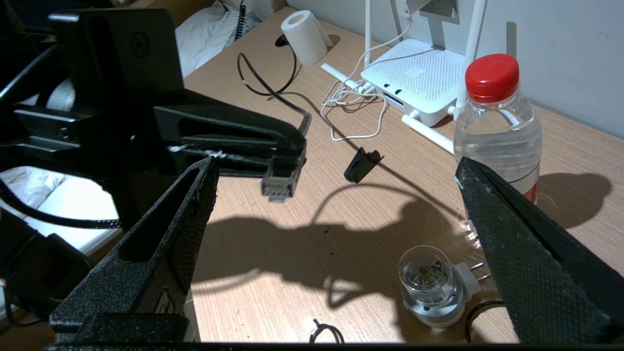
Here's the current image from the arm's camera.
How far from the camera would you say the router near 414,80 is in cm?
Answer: 50.9 cm
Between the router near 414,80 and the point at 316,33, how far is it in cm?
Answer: 29.4 cm
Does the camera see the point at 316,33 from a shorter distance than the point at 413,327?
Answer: no
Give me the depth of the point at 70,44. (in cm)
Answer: 14.1 cm
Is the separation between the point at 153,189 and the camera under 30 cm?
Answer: yes
